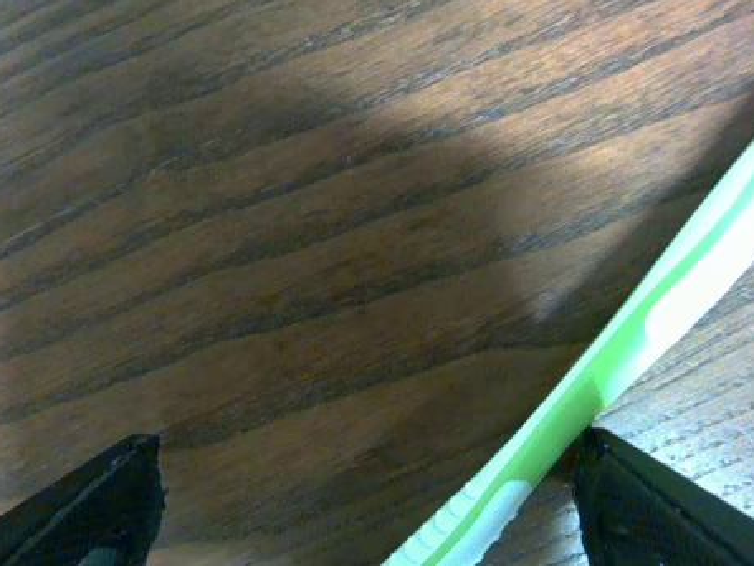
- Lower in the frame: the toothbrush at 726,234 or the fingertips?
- The fingertips are lower in the frame.
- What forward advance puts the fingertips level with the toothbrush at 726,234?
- Roughly 0.014 metres ahead of the tips.
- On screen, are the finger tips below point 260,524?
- Nope.
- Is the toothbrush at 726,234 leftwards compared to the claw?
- nope
